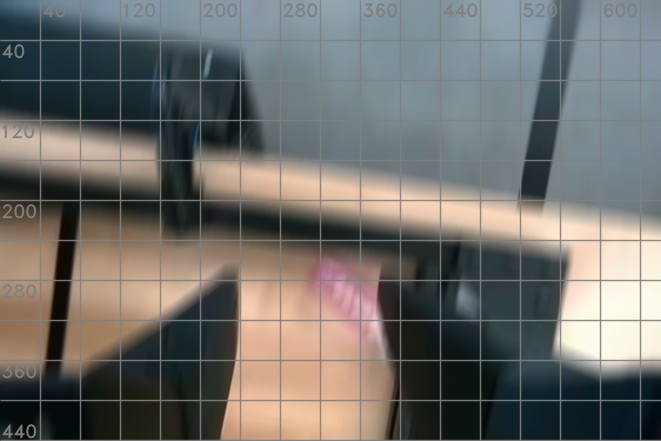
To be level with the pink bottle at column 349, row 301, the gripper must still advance 116 millimeters.
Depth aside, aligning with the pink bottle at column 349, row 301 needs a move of 34 millimeters to the right and 78 millimeters down.
